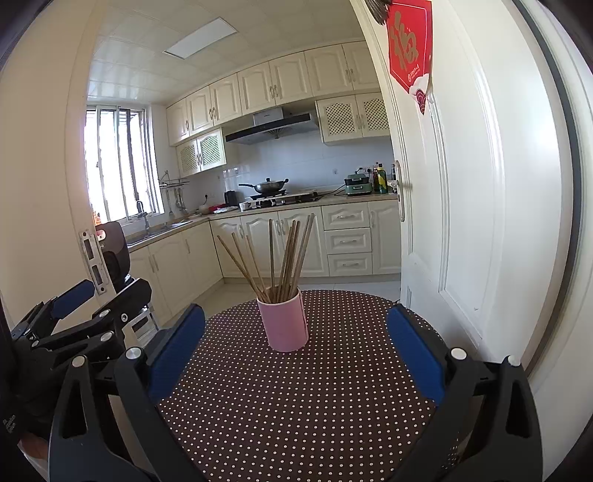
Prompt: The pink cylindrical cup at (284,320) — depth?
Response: about 0.37 m

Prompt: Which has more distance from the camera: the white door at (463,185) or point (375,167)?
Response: point (375,167)

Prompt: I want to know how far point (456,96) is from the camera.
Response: about 0.29 m

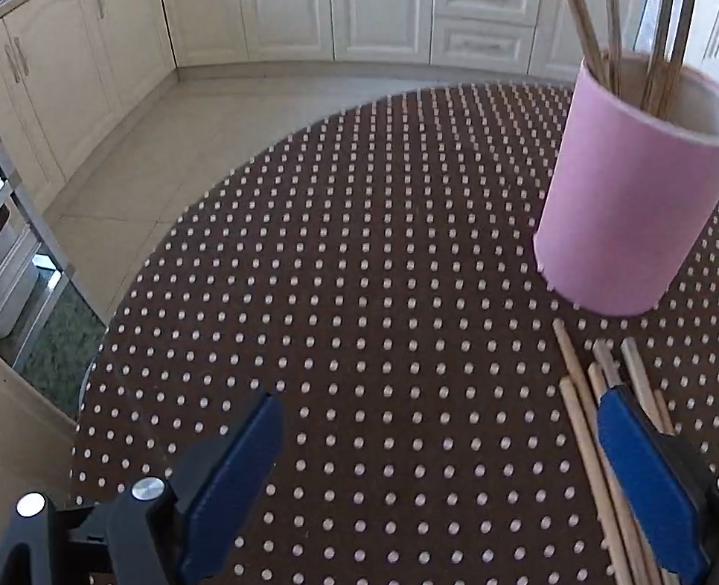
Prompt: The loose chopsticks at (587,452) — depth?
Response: about 0.17 m

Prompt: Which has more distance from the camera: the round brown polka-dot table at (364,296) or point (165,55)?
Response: point (165,55)

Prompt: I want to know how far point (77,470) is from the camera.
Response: about 0.18 m

